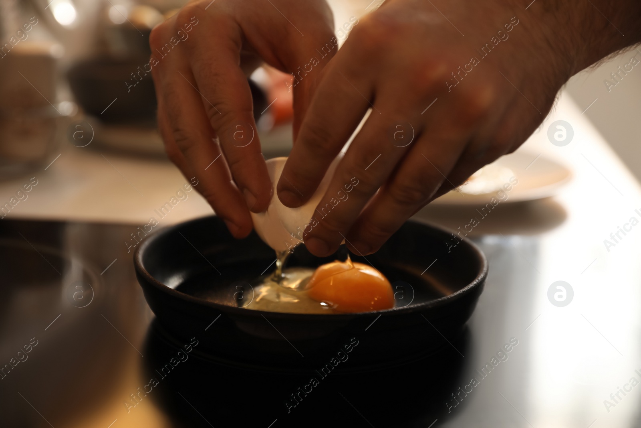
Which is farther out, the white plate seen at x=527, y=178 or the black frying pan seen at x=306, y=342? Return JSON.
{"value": "white plate"}

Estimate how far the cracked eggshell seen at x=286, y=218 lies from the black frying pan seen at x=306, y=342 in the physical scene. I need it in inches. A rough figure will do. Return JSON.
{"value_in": 3}

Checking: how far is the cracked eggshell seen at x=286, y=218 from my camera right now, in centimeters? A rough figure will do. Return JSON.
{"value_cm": 41}

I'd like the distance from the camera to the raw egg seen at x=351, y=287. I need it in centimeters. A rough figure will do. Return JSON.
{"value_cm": 42}

